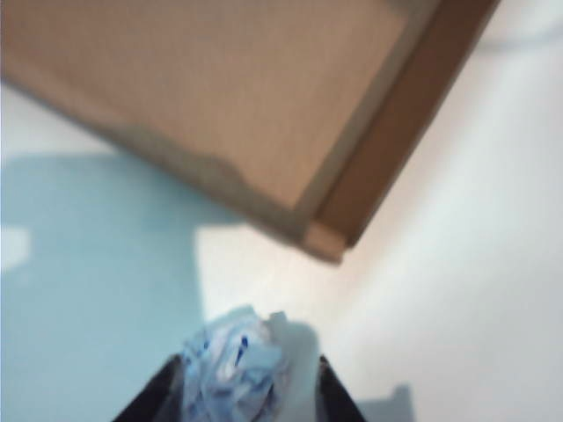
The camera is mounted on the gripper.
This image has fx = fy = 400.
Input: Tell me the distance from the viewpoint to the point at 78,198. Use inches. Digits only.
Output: 5.4
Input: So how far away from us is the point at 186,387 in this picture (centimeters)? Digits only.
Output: 12.8
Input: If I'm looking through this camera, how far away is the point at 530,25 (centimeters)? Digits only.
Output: 16.5
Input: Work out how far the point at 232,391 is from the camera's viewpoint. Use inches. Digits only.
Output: 4.9
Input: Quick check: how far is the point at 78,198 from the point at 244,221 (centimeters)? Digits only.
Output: 5.7
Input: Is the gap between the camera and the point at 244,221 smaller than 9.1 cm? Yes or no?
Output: no
